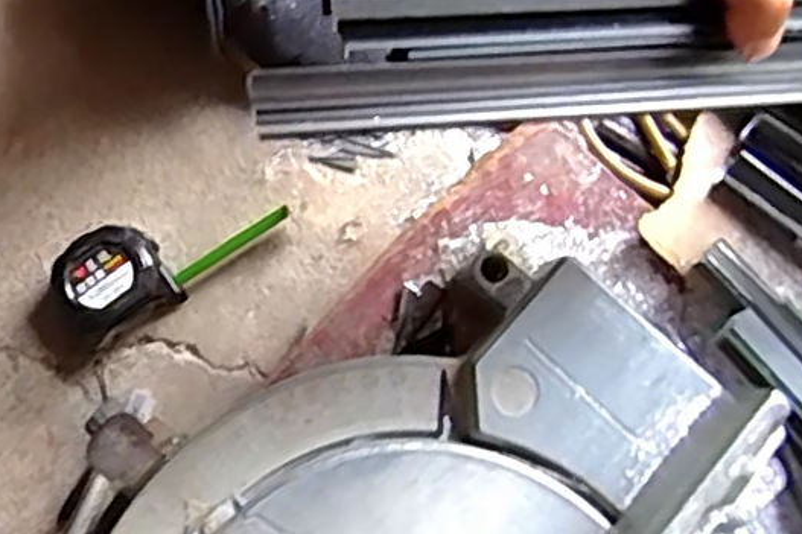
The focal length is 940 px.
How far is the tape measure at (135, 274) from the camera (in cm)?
60.7
